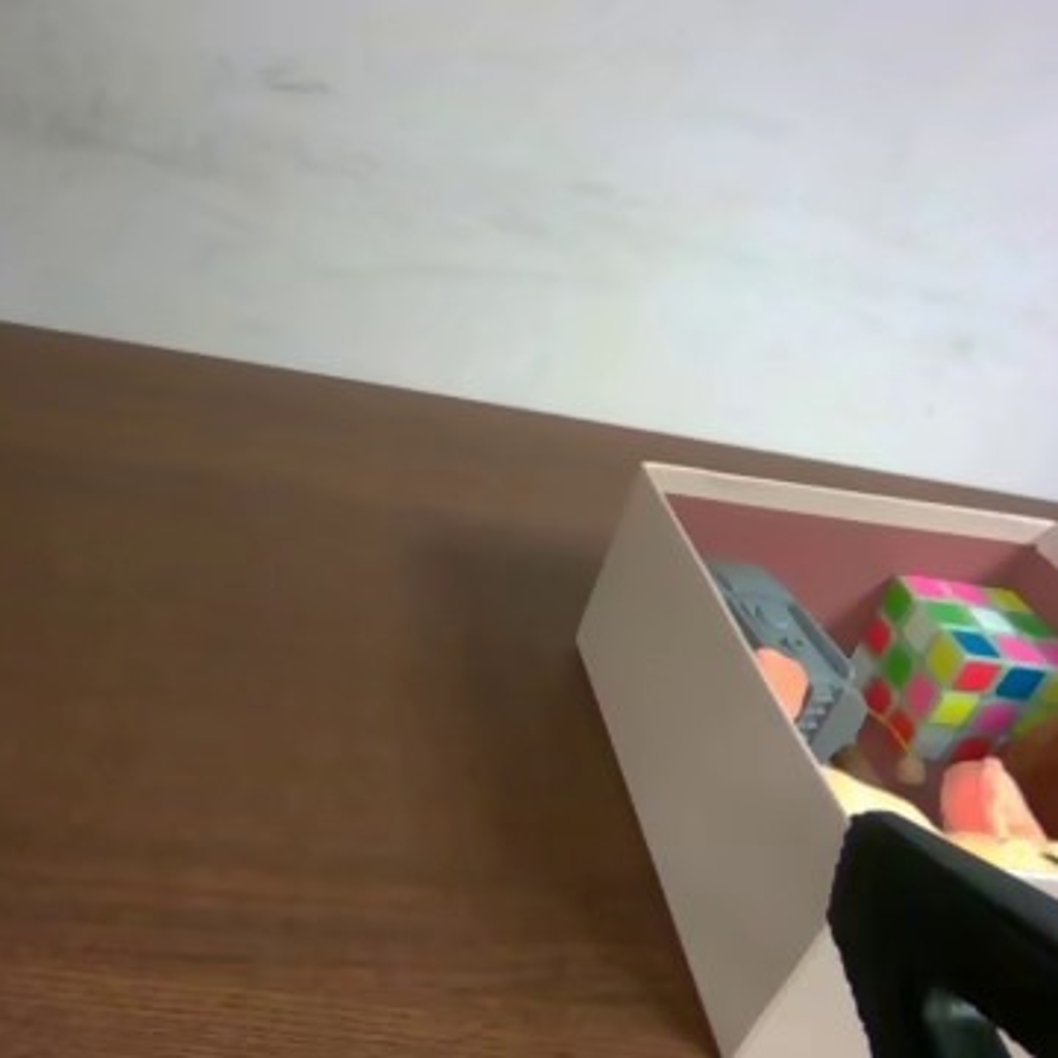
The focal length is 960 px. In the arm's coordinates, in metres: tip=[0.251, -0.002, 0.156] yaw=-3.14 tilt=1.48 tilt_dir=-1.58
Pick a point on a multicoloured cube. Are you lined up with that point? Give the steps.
Multicoloured cube: at (965, 671)
Going straight down, the gripper lands: below the image
Offset right in the image ≈ 0.253 m
Offset up in the image ≈ 0.227 m
Image right, in the arm's axes = (cos(yaw), sin(yaw)) = (cos(-3.14), sin(-3.14)) = (-1.000, -0.002)
Image up, in the arm's axes = (-sin(yaw), cos(yaw)) = (0.002, -1.000)
Move = offset right · image right + offset up · image up = 0.253 · (-1.000, -0.002) + 0.227 · (0.002, -1.000) = (-0.253, -0.228) m
Goal = tip + move = (0.251, -0.002) + (-0.253, -0.228) = (-0.002, -0.230) m
Length of the move = √((-0.253)² + (-0.228)²) = 0.341 m
Lined up (within 0.02 m)? 0.341 ≥ 0.02, so no
